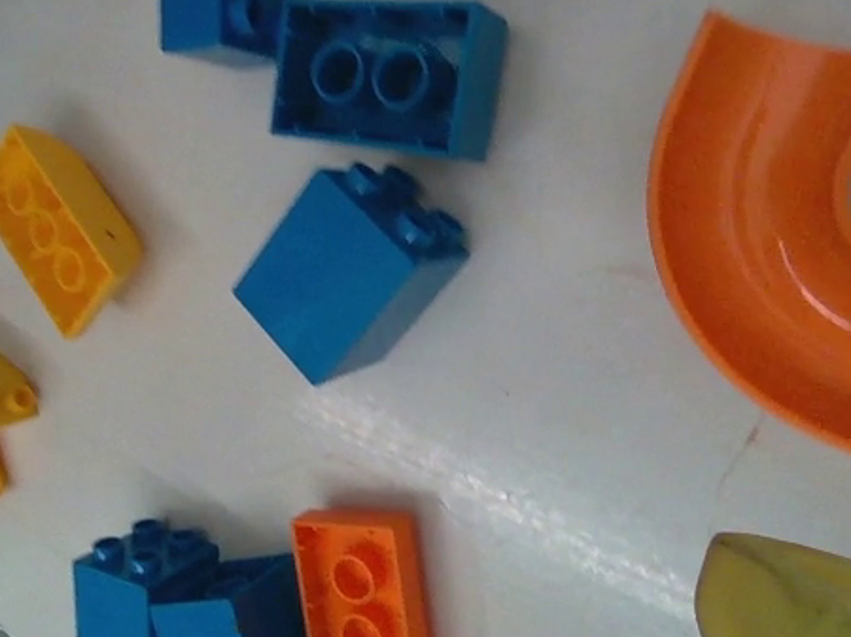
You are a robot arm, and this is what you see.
Question: From the camera's point of view, which way should the gripper move to reach the orange arch, right or left?
Answer: right

Question: Which half of the photo, left or right, would you crop off to keep the orange arch?
Answer: left

Question: Lowering the maximum range of a depth filter until one of the flat orange brick seen at 369,632 or the orange arch is dropped, which goes first?
Answer: the flat orange brick

